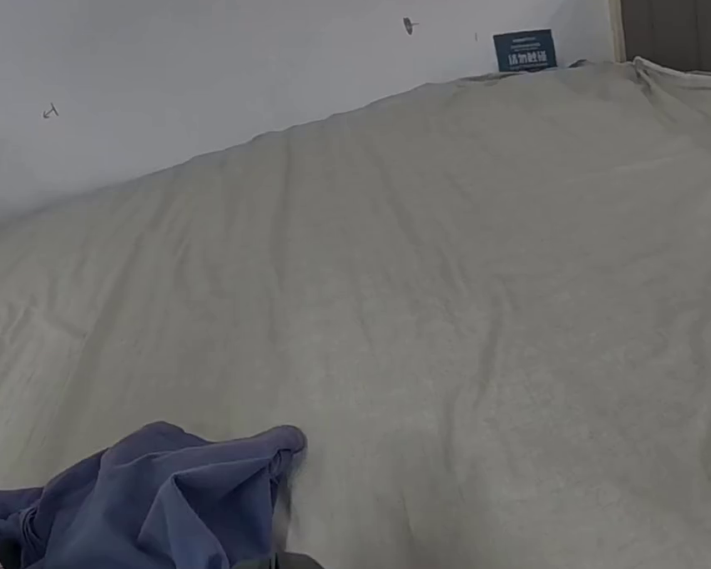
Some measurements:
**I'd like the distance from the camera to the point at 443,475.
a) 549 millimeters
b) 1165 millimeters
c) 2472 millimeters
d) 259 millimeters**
d

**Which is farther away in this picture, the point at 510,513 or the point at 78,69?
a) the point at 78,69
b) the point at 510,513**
a

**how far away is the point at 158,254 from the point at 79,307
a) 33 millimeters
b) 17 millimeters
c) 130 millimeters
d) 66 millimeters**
c

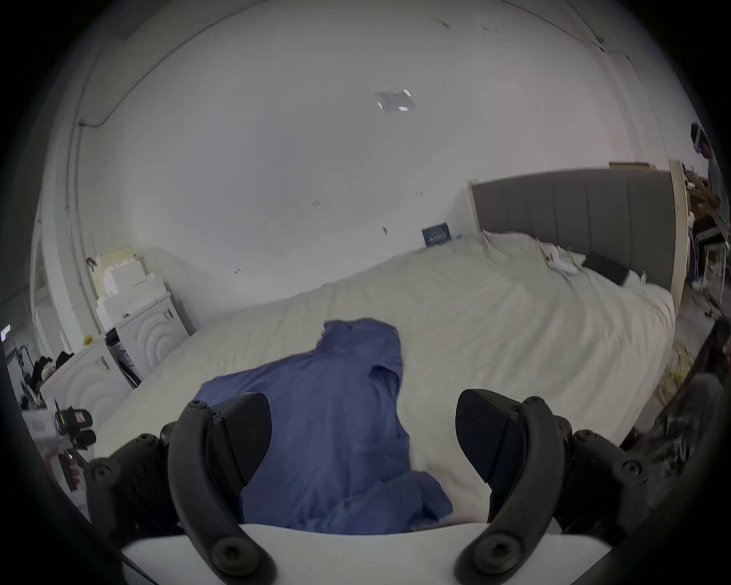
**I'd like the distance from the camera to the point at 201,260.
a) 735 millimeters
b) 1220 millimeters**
b

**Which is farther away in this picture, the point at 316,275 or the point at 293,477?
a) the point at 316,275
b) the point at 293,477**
a

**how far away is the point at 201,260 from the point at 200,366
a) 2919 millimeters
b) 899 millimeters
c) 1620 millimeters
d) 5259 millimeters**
b

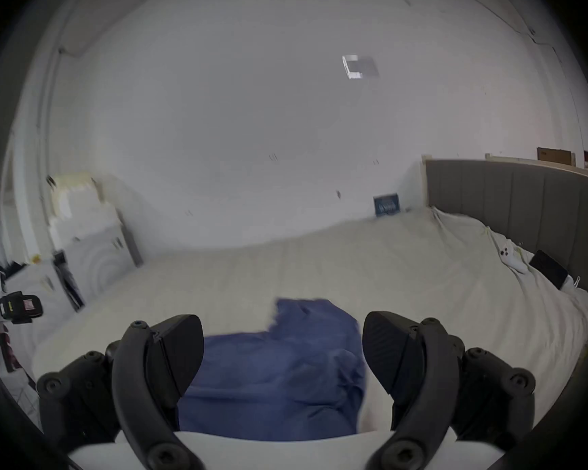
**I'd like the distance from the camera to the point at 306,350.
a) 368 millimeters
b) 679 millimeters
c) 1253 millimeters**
a

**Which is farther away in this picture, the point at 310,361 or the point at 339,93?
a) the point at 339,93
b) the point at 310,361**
a

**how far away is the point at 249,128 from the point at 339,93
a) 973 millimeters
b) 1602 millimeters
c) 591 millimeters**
c

